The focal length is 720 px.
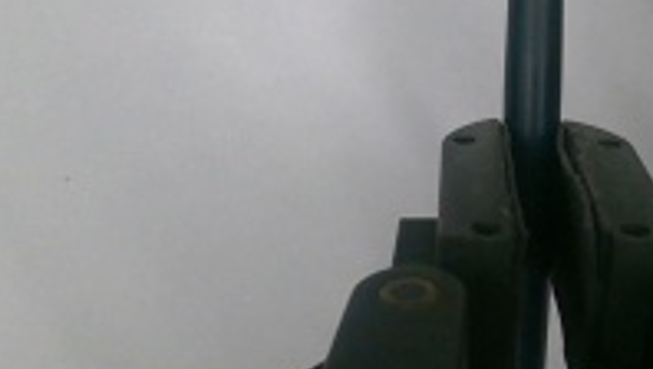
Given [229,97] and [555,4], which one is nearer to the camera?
[555,4]

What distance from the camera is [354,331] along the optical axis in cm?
6.5

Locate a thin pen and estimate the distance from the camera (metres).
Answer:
[535,21], 0.079 metres

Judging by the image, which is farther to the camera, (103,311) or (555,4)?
(103,311)

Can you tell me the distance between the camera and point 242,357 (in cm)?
15.9

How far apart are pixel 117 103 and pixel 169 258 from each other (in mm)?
35

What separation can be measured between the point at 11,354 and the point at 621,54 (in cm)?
14.5

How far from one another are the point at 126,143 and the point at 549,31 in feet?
0.352

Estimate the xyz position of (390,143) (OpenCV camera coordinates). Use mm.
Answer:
(13, -9, 149)

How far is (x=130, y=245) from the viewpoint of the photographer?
0.538 ft

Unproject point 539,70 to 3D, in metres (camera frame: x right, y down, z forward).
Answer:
(0.025, -0.013, 0.081)

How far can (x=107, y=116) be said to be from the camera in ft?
0.538

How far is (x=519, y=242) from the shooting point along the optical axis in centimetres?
7.3

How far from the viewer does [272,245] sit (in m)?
0.156

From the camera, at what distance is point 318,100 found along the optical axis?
15.2 centimetres

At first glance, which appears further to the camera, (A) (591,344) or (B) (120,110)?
(B) (120,110)

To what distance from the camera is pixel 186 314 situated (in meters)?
0.162
